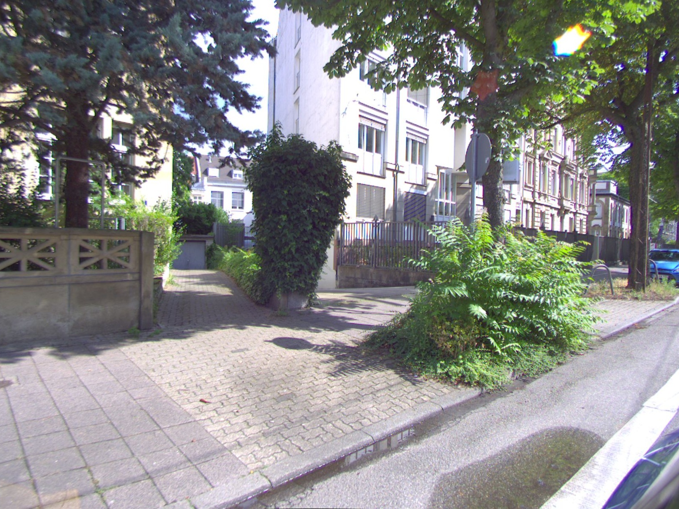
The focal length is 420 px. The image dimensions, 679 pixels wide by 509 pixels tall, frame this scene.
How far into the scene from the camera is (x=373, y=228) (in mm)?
16571

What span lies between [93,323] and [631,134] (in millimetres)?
15737

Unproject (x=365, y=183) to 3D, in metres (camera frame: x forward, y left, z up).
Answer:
(19.28, -1.17, 3.11)

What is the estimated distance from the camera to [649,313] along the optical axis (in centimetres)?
1009

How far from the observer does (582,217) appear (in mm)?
45255

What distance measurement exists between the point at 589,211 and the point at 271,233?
159 feet

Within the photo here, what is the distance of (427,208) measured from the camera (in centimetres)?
2314

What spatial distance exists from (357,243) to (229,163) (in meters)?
10.4

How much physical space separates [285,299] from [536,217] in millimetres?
32490

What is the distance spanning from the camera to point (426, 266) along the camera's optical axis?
550 cm

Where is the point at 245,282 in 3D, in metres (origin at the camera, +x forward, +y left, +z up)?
(10.50, 2.36, -0.67)

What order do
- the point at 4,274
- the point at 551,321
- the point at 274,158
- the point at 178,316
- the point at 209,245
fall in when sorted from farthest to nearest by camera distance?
the point at 209,245 > the point at 274,158 > the point at 178,316 > the point at 551,321 > the point at 4,274

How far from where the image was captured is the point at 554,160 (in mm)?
38459

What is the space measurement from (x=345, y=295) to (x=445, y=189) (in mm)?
17282

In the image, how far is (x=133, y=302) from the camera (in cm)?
592

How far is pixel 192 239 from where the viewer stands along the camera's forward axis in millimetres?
28822

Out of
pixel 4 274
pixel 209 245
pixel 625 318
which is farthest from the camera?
pixel 209 245

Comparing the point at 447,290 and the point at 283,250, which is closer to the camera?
the point at 447,290

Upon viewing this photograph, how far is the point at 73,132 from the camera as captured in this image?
17.2ft

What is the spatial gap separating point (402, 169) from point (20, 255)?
1820cm

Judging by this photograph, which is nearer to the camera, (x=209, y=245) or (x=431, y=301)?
(x=431, y=301)

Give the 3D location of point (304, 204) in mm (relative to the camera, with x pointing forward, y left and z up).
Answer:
(7653, 655, 874)

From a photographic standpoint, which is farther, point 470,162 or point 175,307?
point 175,307
